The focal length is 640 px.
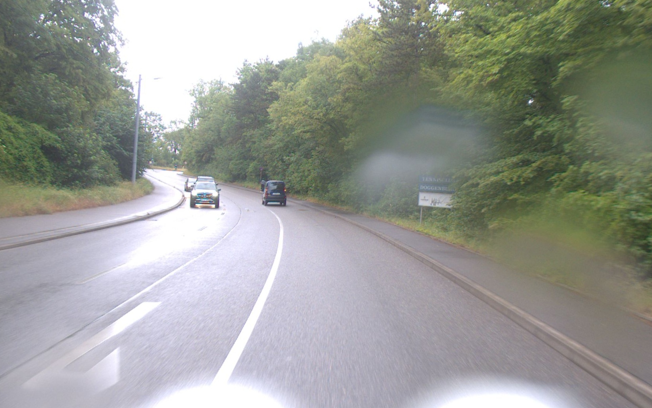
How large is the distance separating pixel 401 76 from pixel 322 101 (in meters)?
8.81

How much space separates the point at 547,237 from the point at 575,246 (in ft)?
7.81

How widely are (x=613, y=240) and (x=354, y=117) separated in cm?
2977

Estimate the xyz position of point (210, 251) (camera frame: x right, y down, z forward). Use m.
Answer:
(-2.87, 1.13, 16.06)

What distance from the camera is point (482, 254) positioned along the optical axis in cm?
1434

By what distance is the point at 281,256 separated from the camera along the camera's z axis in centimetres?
1498

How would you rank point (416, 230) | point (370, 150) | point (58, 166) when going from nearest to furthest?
point (416, 230) < point (58, 166) < point (370, 150)

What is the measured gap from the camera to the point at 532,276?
1094 cm

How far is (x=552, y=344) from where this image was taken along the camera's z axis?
6.57 meters

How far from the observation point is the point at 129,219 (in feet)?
88.1

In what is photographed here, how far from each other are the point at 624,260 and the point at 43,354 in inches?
328

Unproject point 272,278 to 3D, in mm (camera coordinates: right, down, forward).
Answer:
(-926, 1236, 11151)

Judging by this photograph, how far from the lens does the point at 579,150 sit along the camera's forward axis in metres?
12.6

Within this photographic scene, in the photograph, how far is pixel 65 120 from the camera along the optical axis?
3451cm

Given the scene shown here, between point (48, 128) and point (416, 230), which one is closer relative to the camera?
point (416, 230)

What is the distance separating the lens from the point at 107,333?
6941 millimetres

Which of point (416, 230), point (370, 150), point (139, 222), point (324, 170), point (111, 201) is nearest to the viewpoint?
point (416, 230)

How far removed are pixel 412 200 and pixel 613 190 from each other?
17.2 m

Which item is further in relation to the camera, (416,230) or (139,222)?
(139,222)

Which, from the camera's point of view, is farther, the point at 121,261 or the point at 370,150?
the point at 370,150

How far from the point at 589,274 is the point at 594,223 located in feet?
3.56

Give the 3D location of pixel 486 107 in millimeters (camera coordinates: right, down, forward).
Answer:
(4859, -2798, 19100)

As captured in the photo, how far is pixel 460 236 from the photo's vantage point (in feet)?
60.0
